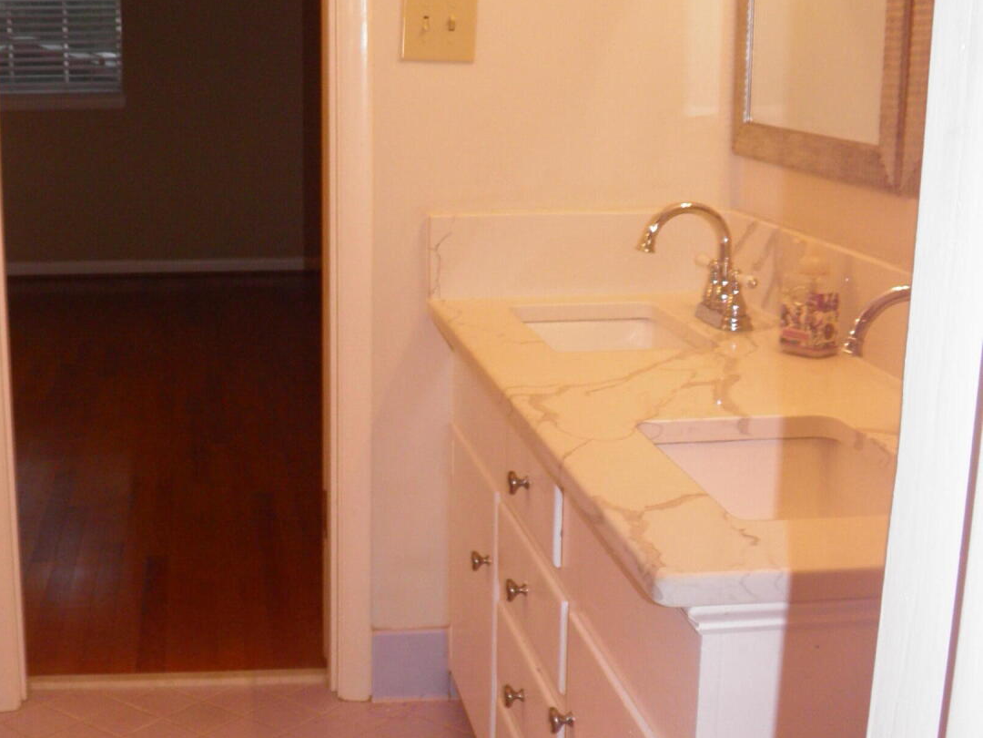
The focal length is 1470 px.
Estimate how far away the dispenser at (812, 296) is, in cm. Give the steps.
Opposite edges: (811, 247), (807, 358)
Real size: about 17.2 cm
Size in the image = sqrt((811 - 807)^2 + (358 - 247)^2) = 111 px
Depth = focal length * real size / size in the image = 1470 * 17.2 / 111 = 227.8 cm
